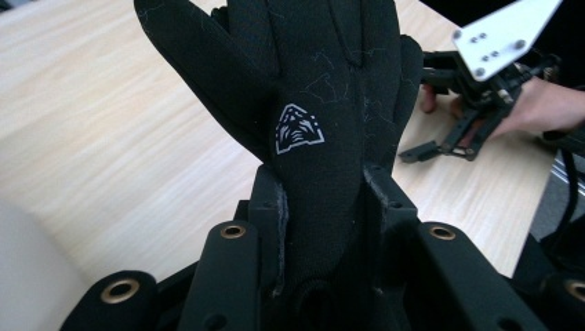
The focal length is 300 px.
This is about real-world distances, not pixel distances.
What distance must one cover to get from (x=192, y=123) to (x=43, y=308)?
0.648 ft

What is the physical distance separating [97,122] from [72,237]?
0.382ft

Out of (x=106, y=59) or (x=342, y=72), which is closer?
(x=342, y=72)

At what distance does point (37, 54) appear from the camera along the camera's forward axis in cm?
32.1

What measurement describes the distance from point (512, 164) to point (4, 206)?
0.53 meters

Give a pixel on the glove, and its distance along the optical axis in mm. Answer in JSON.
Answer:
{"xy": [311, 97], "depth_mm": 95}

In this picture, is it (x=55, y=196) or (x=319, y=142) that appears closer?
(x=319, y=142)

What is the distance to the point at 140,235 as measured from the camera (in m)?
0.26

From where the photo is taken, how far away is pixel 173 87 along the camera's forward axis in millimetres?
333

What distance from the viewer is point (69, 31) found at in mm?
342

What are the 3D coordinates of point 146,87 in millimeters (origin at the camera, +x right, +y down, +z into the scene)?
(-160, -86, 327)

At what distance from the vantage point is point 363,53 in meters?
0.11

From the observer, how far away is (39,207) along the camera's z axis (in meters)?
0.26

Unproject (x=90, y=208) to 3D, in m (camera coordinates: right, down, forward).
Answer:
(-0.179, 0.038, 0.263)

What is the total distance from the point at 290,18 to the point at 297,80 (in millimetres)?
24

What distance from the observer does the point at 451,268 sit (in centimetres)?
5.9

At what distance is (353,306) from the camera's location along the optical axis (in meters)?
0.08

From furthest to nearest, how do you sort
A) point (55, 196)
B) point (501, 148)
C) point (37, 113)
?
point (501, 148) > point (37, 113) > point (55, 196)
